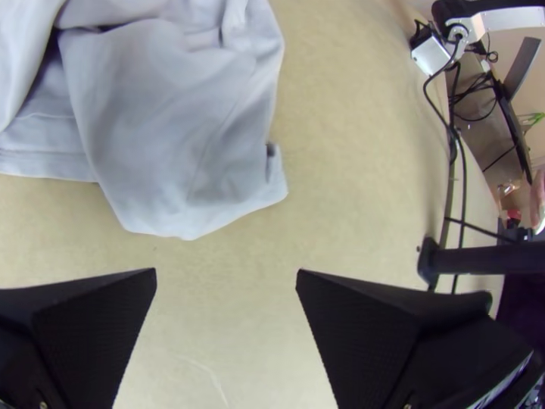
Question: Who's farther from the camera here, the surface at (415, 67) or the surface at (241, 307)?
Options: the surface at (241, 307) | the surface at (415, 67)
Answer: the surface at (415, 67)

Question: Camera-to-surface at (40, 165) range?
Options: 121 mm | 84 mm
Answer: 121 mm

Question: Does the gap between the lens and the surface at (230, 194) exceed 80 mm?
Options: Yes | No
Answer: Yes

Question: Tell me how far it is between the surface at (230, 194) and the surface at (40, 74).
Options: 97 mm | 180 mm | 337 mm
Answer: 180 mm

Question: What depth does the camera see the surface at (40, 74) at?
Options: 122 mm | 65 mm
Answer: 122 mm

